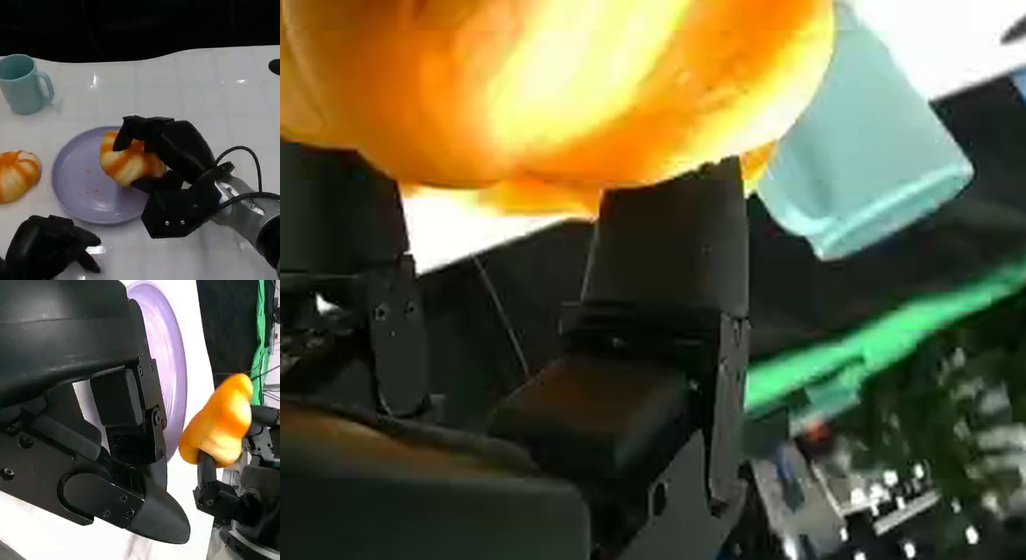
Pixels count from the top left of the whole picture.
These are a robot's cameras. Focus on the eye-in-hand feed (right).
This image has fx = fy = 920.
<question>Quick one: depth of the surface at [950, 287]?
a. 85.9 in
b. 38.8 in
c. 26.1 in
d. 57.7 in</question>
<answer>b. 38.8 in</answer>
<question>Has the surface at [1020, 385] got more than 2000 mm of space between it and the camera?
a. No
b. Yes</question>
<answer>b. Yes</answer>
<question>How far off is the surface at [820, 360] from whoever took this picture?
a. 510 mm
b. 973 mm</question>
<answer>b. 973 mm</answer>
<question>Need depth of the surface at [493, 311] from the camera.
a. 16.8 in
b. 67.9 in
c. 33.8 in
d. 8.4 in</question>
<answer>c. 33.8 in</answer>
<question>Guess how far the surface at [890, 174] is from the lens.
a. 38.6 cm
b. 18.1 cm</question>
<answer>a. 38.6 cm</answer>
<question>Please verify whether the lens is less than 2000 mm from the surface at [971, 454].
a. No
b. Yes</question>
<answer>a. No</answer>
